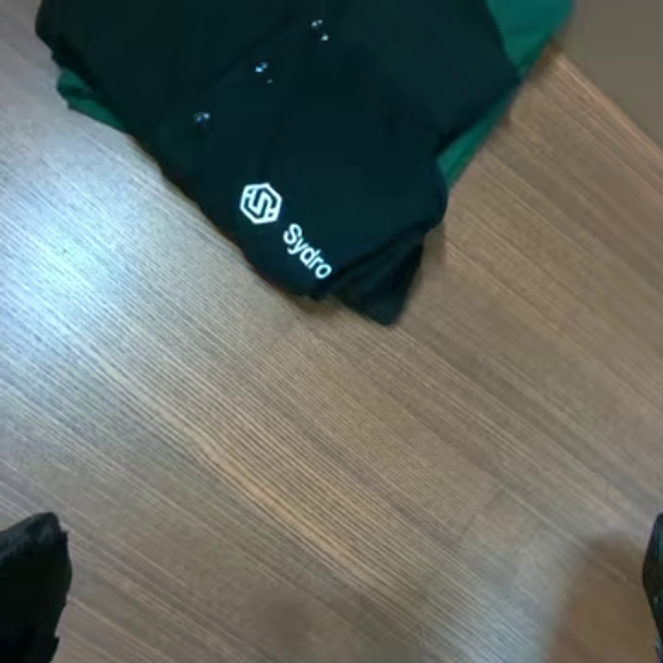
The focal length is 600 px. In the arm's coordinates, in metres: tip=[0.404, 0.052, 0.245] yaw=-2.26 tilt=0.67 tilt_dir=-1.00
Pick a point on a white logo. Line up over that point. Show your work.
White logo: at (260, 203)
Spot straight below the gripper: (251, 469)
Offset right in the picture ~ -0.005 m
Offset up in the picture ~ 0.144 m
Picture right, in the arm's axes = (cos(yaw), sin(yaw)) = (cos(-2.26), sin(-2.26)) = (-0.636, -0.772)
Picture up, in the arm's axes = (-sin(yaw), cos(yaw)) = (0.772, -0.636)
Move = offset right * picture right + offset up * picture up = -0.005 * (-0.636, -0.772) + 0.144 * (0.772, -0.636) = (0.114, -0.088) m
New position = tip + move = (0.404, 0.052) + (0.114, -0.088) = (0.518, -0.036) m
Length of the move = sqrt(0.114**2 + (-0.088)**2) = 0.144 m
Lined up to begin with (within 0.02 m)? 0.144 >= 0.02, so no
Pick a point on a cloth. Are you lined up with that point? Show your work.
Cloth: at (297, 107)
Spot straight below the gripper: (251, 469)
Offset right in the picture ~ 0.013 m
Offset up in the picture ~ 0.197 m
Picture right, in the arm's axes = (cos(yaw), sin(yaw)) = (cos(-2.26), sin(-2.26)) = (-0.636, -0.772)
Picture up, in the arm's axes = (-sin(yaw), cos(yaw)) = (0.772, -0.636)
Move = offset right * picture right + offset up * picture up = 0.013 * (-0.636, -0.772) + 0.197 * (0.772, -0.636) = (0.144, -0.135) m
New position = tip + move = (0.404, 0.052) + (0.144, -0.135) = (0.548, -0.083) m
Length of the move = sqrt(0.144**2 + (-0.135)**2) = 0.197 m
Lined up (within 0.02 m)? 0.197 >= 0.02, so no
